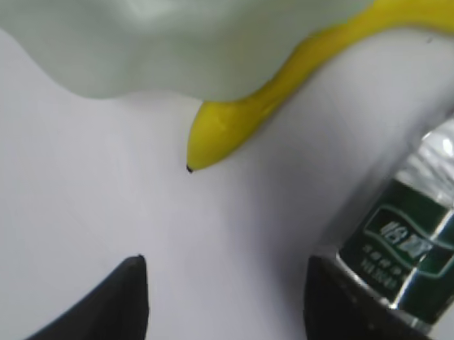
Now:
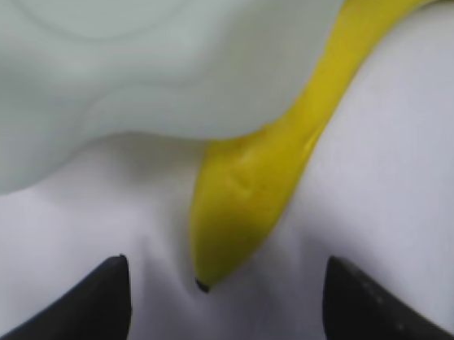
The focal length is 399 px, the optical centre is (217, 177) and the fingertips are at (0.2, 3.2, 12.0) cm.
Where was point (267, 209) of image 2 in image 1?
[234, 139]
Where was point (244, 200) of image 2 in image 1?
[222, 131]
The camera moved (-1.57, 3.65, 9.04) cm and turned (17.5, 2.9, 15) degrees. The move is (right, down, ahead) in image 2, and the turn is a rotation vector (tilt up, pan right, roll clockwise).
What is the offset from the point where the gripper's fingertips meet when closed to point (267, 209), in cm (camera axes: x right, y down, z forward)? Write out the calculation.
Same point in image 1: (234, 139)
Lens distortion: small
Without the rotation = (234, 139) rotated by (-17.5, -2.9, -15) degrees = (220, 260)
Shift in y = 260 - 209 = 51 px
Pixels from centre = 260 - 177 = 83 px
Depth = (focal length * move down - pixels from centre * move ahead) / shift = (399 * 3.65 - 83 * 9.04) / 51 = (1456.35 - 750.32) / 51 = 706.03 / 51 = 13.8 cm
Right of the camera = (x - centre x) * depth / focal length = (267 - 217) * 13.8 / 399 = 1.7 cm
Down from the camera = (y - centre y) * depth / focal length = (209 - 177) * 13.8 / 399 = 1.1 cm
From the fingertips = (right, down, depth) - fingertips = (1.7, 1.1, 13.8) - (0.2, 3.2, 12.0) = (1.5, -2.1, 1.8) cm
Would closing now pinch that exact spot? no
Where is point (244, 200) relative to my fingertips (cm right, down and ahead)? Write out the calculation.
Same point in image 1: (222, 131)
Lens distortion: small
Without the rotation = (222, 131) rotated by (-17.5, -2.9, -15) degrees = (206, 256)
Shift in y = 256 - 200 = 56 px
Pixels from centre = 256 - 177 = 79 px
Depth = (focal length * move down - pixels from centre * move ahead) / shift = (399 * 3.65 - 79 * 9.04) / 56 = (1456.35 - 714.16) / 56 = 742.19 / 56 = 13.3 cm
Right of the camera = (x - centre x) * depth / focal length = (244 - 217) * 13.3 / 399 = 0.9 cm
Down from the camera = (y - centre y) * depth / focal length = (200 - 177) * 13.3 / 399 = 0.8 cm
From the fingertips = (right, down, depth) - fingertips = (0.9, 0.8, 13.3) - (0.2, 3.2, 12.0) = (0.7, -2.4, 1.3) cm
Would closing now pinch that exact spot? no
